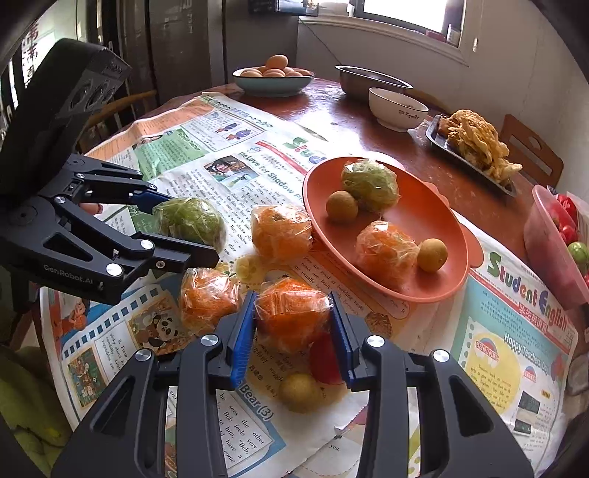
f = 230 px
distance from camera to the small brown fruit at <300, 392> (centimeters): 9.3
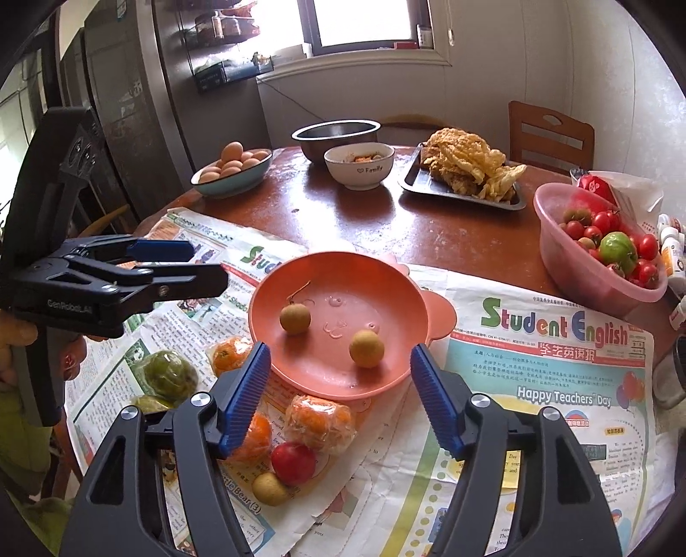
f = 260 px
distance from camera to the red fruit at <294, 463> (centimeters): 12.9
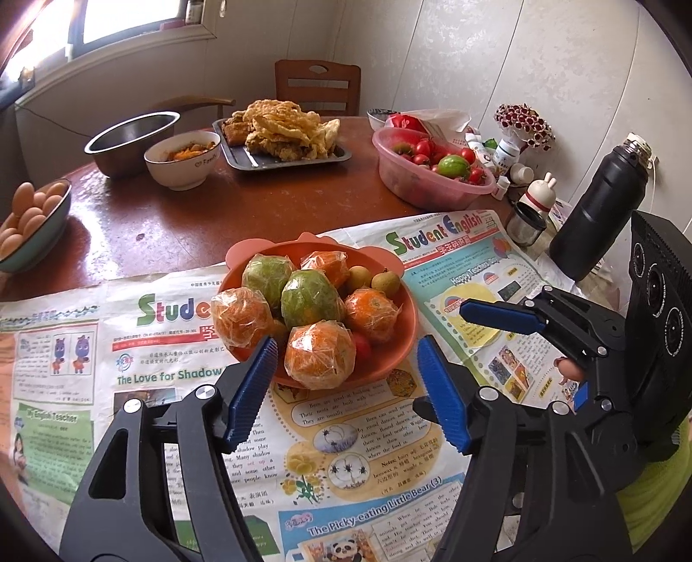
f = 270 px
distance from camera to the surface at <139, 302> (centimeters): 18.2
